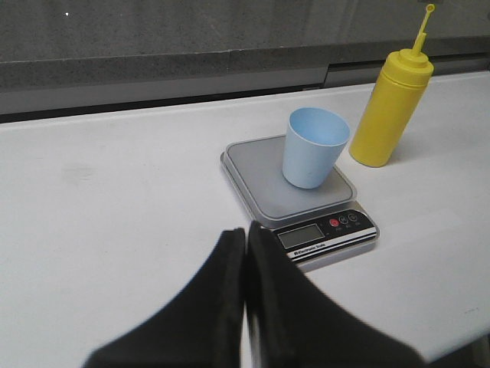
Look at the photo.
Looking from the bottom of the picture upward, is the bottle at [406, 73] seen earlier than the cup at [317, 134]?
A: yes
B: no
B

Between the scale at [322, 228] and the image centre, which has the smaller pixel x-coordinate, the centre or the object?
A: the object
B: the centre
B

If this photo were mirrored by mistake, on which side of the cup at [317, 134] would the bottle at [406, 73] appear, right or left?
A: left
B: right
A

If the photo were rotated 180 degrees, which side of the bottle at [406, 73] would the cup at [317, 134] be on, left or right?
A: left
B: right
B

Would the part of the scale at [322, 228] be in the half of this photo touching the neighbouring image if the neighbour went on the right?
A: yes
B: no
A

